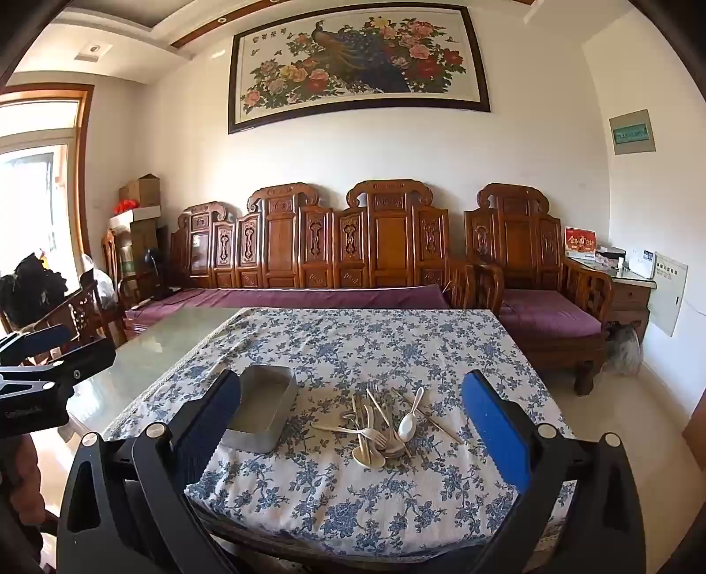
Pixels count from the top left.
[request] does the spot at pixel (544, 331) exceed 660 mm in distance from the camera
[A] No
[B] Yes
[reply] B
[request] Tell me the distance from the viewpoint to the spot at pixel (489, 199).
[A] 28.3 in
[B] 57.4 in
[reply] B
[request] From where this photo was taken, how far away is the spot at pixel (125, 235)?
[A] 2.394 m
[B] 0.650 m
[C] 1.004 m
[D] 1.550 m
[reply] D
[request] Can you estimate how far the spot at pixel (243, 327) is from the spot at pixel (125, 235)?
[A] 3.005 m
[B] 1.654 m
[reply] B
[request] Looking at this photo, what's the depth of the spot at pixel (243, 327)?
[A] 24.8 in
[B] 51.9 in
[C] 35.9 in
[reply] C
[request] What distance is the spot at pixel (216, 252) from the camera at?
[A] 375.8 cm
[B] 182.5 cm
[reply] B
